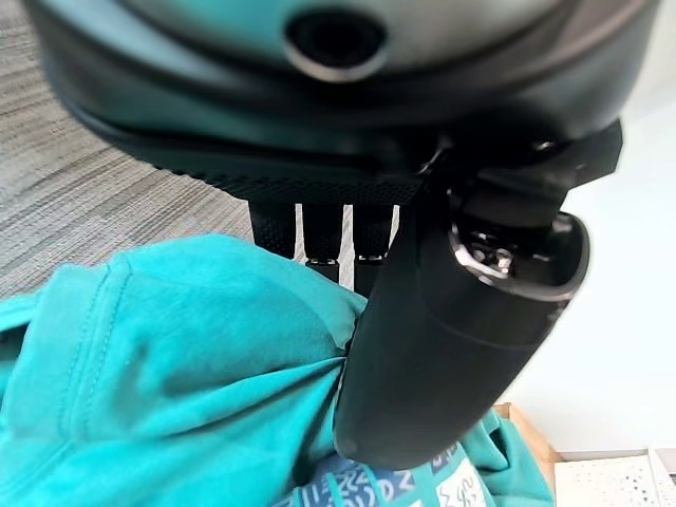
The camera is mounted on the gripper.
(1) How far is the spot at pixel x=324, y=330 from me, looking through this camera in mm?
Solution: 95
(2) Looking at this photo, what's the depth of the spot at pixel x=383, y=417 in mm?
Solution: 74
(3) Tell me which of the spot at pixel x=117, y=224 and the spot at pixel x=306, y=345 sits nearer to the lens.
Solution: spot at pixel x=306, y=345
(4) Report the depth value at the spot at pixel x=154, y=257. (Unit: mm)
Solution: 90
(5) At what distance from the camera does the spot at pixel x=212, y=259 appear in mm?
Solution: 90
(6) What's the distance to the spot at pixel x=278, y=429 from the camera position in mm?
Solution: 88
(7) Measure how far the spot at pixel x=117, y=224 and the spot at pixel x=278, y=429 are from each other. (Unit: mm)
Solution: 660
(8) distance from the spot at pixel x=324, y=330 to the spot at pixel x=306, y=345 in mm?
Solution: 7
